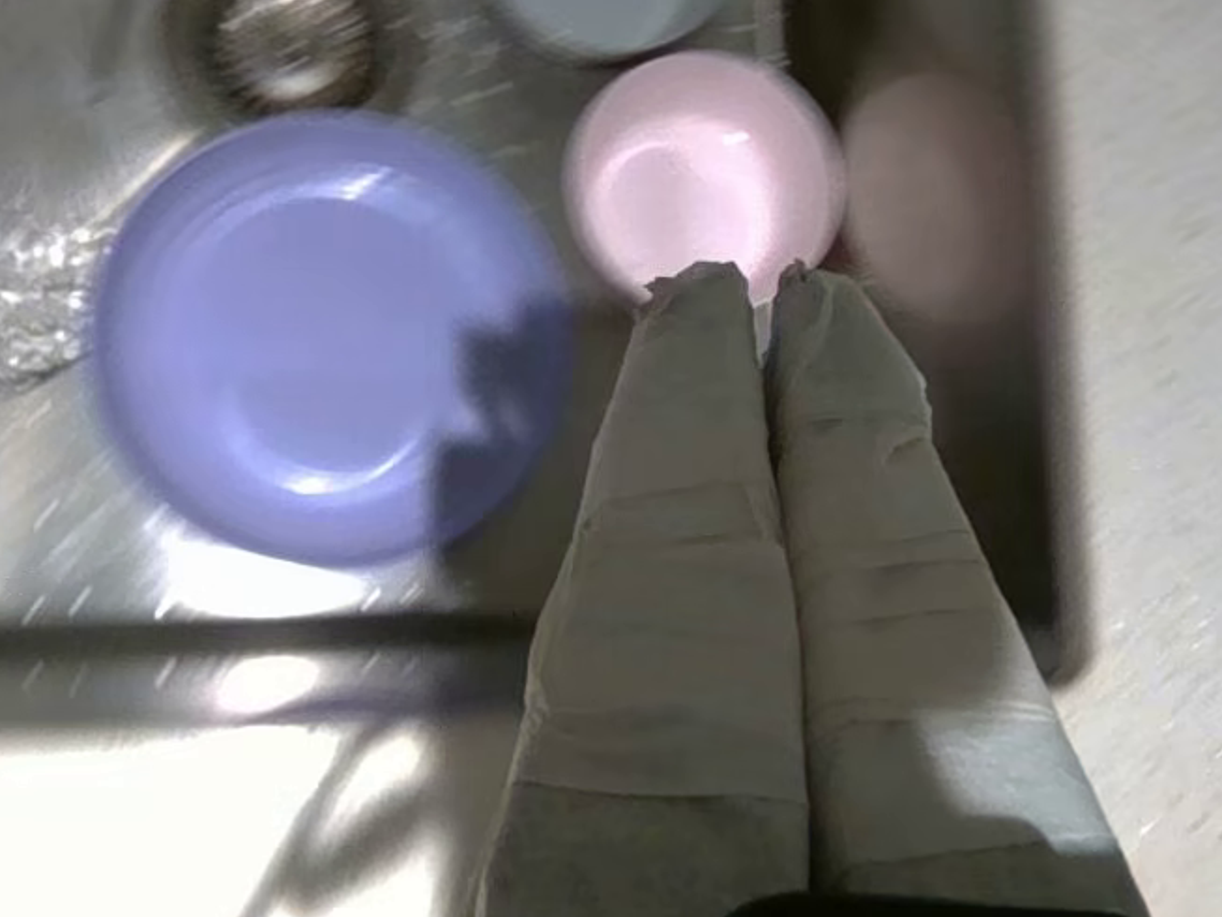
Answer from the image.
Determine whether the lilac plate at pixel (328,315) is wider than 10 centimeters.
Yes.
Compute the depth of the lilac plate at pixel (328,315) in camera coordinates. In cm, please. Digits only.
53.5
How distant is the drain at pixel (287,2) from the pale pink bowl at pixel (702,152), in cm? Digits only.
20.5
